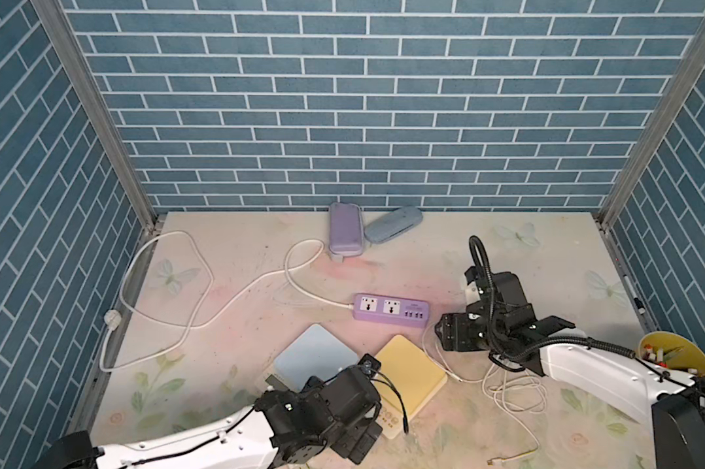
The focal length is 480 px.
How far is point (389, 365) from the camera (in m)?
0.939
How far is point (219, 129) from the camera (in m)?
1.069
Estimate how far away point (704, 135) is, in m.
0.933
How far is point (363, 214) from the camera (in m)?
1.240
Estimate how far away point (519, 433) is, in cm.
88.7
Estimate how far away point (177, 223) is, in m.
1.227
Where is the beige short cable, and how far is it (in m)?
(532, 451), 0.860 m
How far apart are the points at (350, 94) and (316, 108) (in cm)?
8.1
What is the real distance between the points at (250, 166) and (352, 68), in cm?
35.0
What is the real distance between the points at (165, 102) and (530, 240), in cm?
90.3
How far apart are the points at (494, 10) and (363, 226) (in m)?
0.539
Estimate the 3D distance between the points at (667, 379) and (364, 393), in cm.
34.2
